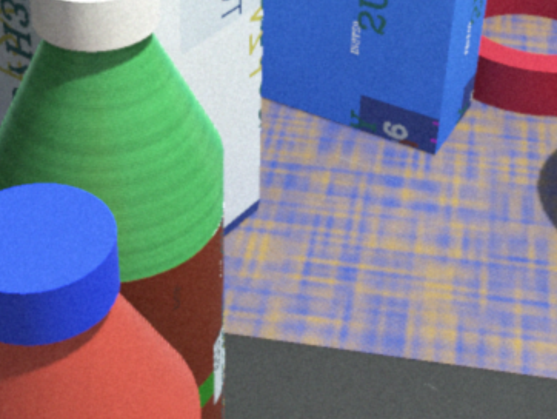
The range from the camera to the spot at pixel <131, 359> is 9 inches.
The spot at pixel <77, 42> lies at a distance from the spot at pixel <506, 339> of about 9 inches.
The distance from the camera to the spot at pixel <442, 196> is 19 inches.
From where the picture was taken, the spot at pixel <213, 151> is about 12 inches away.
